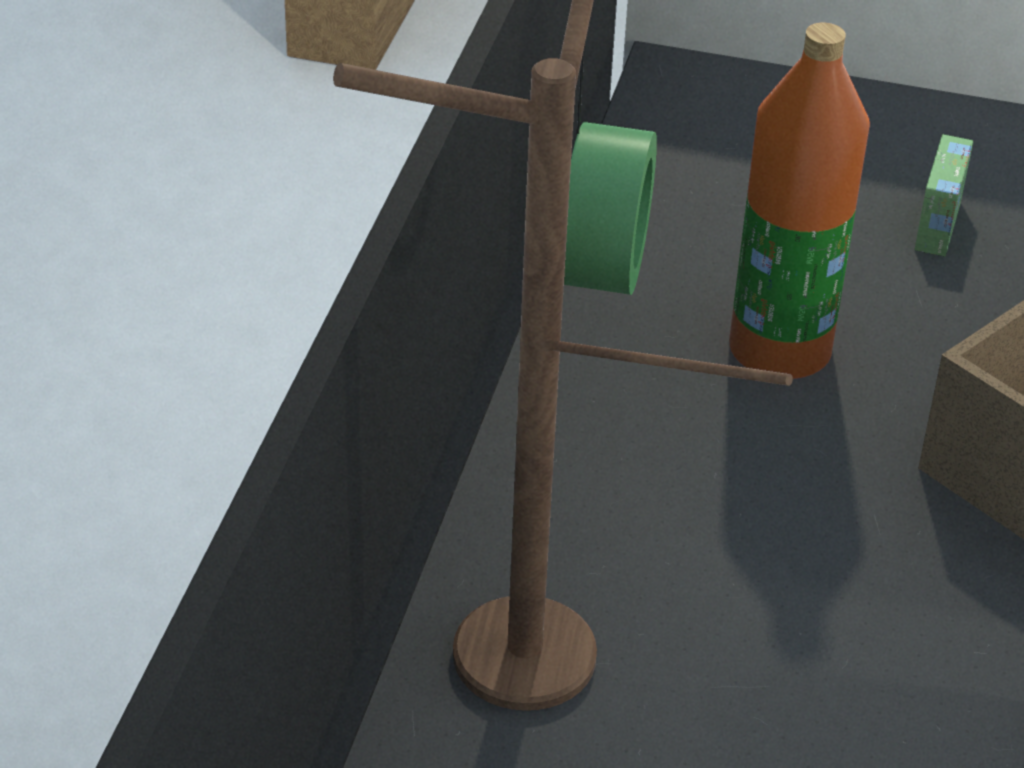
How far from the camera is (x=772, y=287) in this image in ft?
5.831

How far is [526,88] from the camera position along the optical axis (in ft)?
6.003

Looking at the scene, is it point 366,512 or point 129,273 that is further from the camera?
point 129,273

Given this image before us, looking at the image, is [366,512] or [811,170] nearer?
[366,512]

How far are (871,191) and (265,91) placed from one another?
1.912 metres

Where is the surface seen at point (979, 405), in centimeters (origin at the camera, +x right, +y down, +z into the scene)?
(35.7, 1.6, 167.2)

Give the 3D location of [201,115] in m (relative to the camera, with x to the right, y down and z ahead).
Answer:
(-0.526, -0.455, 3.705)

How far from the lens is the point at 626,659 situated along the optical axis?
1595mm

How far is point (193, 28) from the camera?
3.909 meters

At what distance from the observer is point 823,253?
175.2cm

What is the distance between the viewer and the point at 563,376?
1.830 meters

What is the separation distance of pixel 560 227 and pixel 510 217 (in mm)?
549

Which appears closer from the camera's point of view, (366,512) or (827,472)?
(366,512)

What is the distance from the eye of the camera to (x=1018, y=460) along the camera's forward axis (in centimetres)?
166.6

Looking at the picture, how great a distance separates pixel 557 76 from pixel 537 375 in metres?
0.223

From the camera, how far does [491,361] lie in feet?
6.262

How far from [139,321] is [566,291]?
4.937ft
